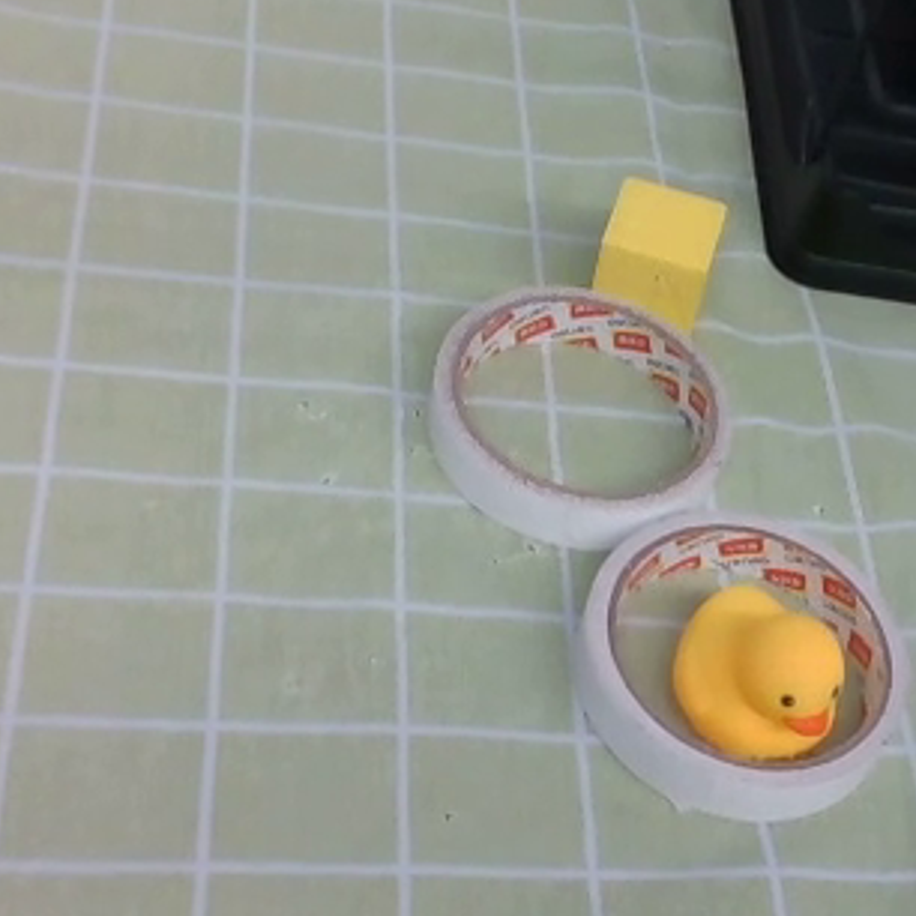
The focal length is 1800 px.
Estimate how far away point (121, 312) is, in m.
0.550
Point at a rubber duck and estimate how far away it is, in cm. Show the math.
Location: (758, 666)
Edges: (680, 636), (834, 722)
Size in the image = sqrt((834 - 680)^2 + (722 - 636)^2) = 176 px
Actual size ≈ 4.9 cm
Distance = focal length * actual size / size in the image = 1800 * 4.9 / 176 = 50.1 cm
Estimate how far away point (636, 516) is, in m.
0.531
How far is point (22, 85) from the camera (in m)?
0.605
